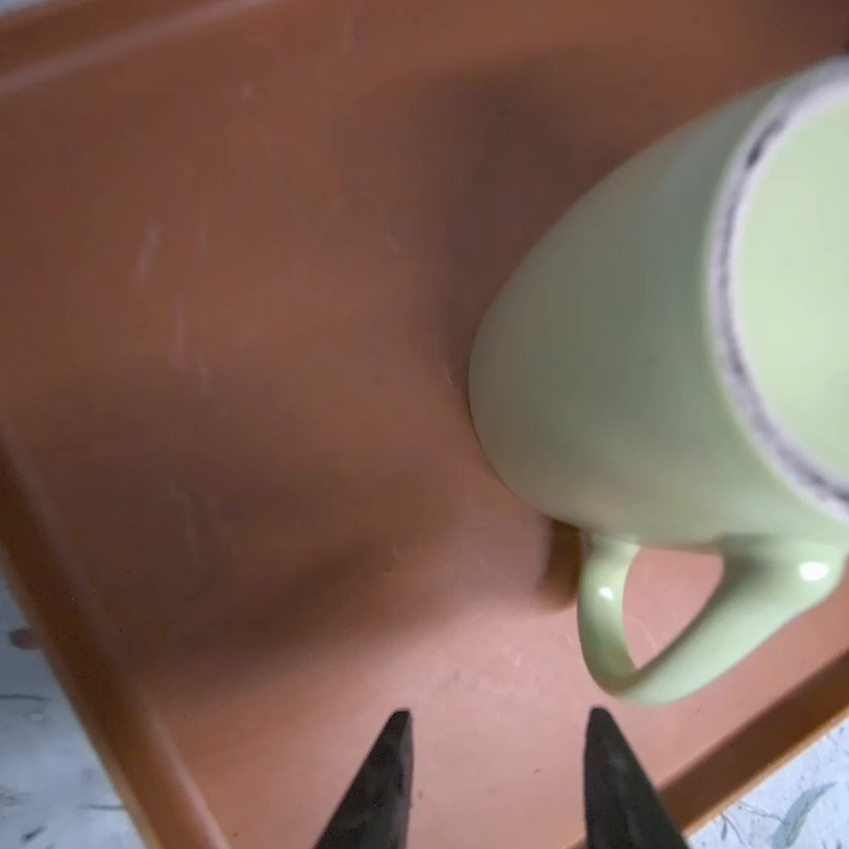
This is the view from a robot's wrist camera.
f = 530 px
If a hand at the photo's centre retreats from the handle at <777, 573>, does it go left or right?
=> left
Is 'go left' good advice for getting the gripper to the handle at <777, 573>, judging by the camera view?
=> no
